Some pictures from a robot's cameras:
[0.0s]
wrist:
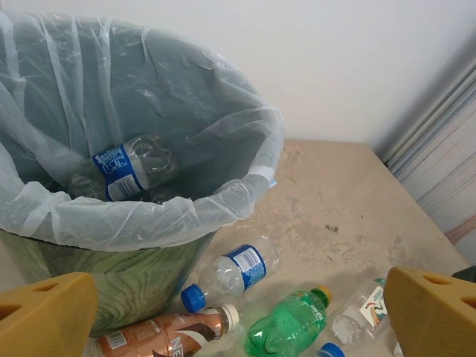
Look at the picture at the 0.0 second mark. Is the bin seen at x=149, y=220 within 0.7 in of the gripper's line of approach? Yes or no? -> no
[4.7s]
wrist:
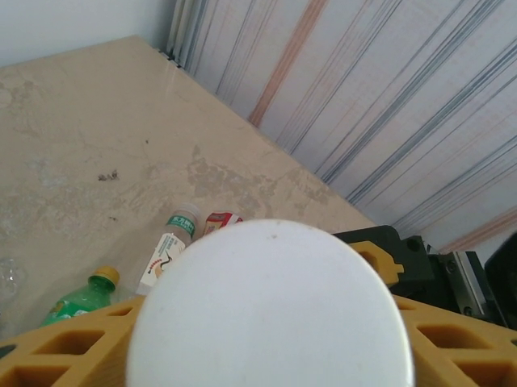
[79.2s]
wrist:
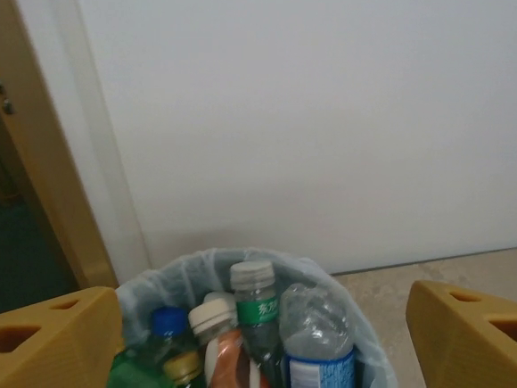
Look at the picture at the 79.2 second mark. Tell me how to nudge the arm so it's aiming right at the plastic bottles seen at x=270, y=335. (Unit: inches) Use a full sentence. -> To aim the arm at the plastic bottles seen at x=270, y=335, jog it 0.4 in to the right and 7.6 in down.
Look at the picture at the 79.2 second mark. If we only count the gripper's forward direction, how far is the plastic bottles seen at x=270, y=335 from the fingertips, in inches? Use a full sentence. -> Ignoring sideways offset, the plastic bottles seen at x=270, y=335 are ahead of the fingertips along the approach axis by 5.6 in.
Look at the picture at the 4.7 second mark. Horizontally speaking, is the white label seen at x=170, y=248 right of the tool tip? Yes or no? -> no
